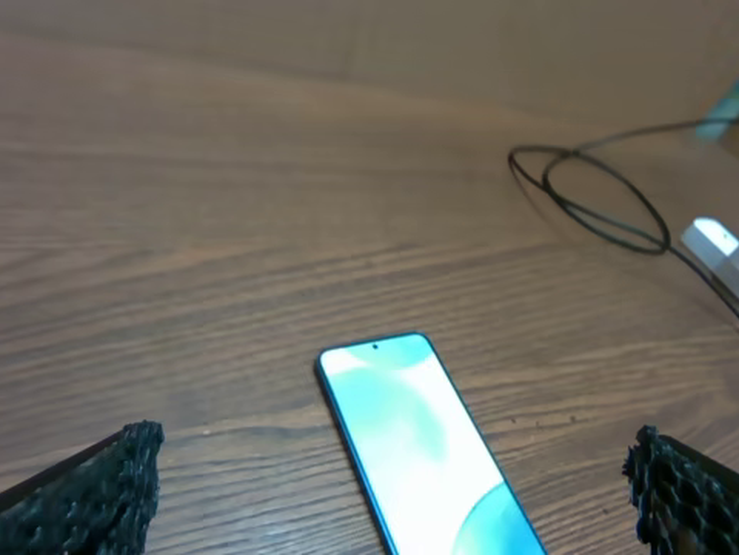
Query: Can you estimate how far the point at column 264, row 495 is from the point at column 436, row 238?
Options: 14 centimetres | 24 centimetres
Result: 24 centimetres
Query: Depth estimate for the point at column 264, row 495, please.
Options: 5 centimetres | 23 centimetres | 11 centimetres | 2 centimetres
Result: 23 centimetres
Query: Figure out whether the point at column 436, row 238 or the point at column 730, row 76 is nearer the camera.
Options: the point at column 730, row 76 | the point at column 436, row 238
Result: the point at column 436, row 238
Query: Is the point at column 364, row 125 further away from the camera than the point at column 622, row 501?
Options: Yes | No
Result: Yes
